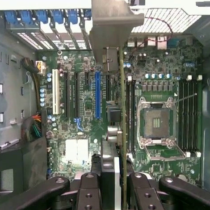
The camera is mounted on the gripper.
[request] Okay, how far behind the point at (65,35) does the point at (62,118) sit, in m? A rough figure will do. Answer in a sentence.
[reply] How much farther the point at (62,118) is than the point at (65,35) from the camera: 0.08 m.
[request] Okay, how far behind the point at (160,9) does the processor socket seen at (156,123) sit, in m? A rough figure will do. Answer in a sentence.
[reply] How much farther the processor socket seen at (156,123) is than the point at (160,9) from the camera: 0.13 m.
[request] Okay, how far behind the point at (4,70) does the point at (140,50) sit, in m? A rough figure will do. Answer in a sentence.
[reply] How much farther the point at (140,50) is than the point at (4,70) from the camera: 0.10 m.
[request] How far is the point at (68,48) from where the picture was taken, in m? A rough figure will do. Answer in a sentence.
[reply] Looking through the camera, the point at (68,48) is about 0.33 m away.
